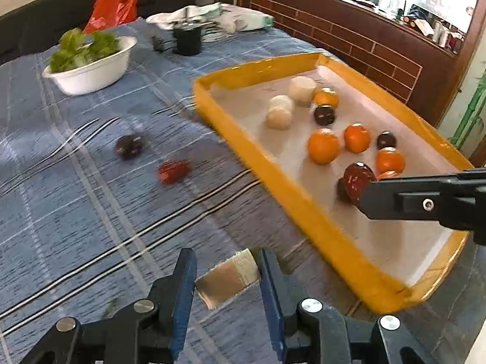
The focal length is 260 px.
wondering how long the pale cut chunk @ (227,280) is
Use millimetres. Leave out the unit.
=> 29
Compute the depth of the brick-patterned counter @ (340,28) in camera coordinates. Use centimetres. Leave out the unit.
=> 85.3
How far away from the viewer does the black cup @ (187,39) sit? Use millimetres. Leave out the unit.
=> 414
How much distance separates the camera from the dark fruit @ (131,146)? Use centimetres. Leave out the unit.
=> 25.3
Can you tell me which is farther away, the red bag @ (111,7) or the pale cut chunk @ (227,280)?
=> red bag
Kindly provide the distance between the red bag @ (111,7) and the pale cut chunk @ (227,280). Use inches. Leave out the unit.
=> 45.5
